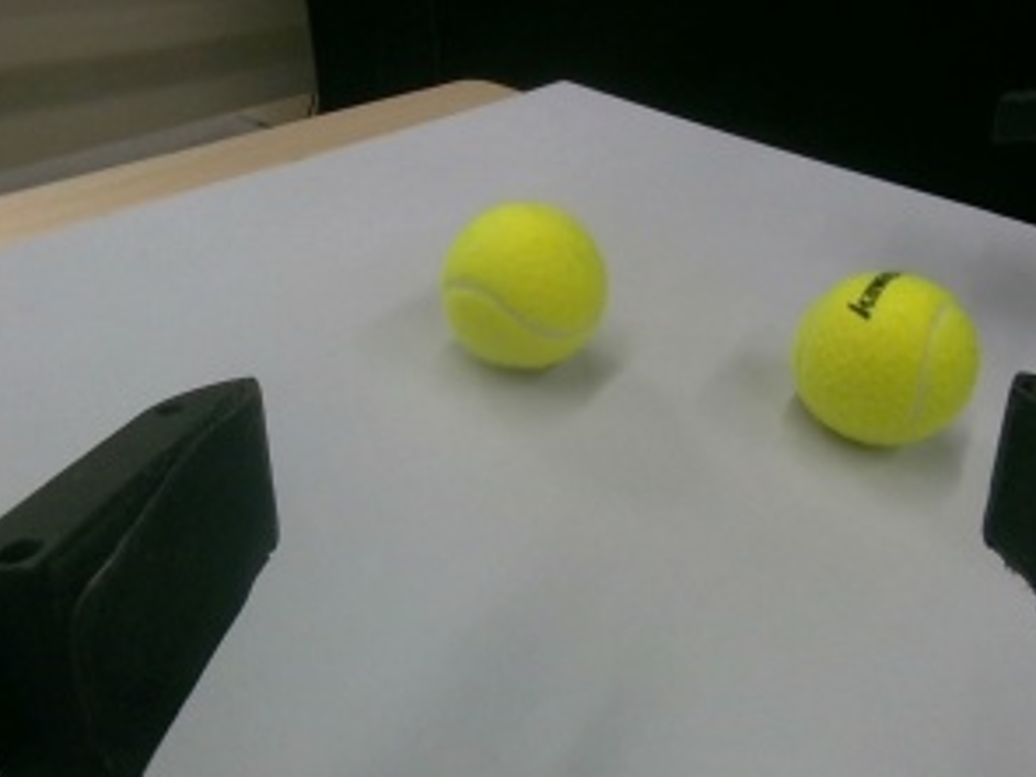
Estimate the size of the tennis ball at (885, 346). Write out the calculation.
Actual span ≈ 6.3 cm
Edge pixels: (885, 274), (885, 446)
Span in pixels = 446 - 274 = 172 px
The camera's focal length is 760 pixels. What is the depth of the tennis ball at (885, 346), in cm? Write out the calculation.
Depth = focal length · actual span / span in pixels = 760 · 6.3 / 172 = 27.8 cm
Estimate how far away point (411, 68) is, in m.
1.408
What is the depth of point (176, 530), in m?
0.071
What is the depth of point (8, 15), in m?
1.264
